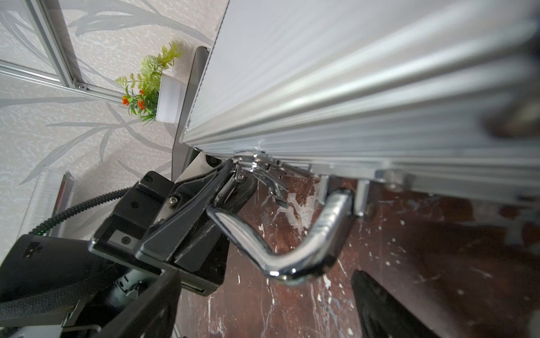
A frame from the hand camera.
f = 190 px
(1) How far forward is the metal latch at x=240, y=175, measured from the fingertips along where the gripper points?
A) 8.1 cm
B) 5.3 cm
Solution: B)
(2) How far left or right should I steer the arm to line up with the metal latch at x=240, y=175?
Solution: 1.7 cm left
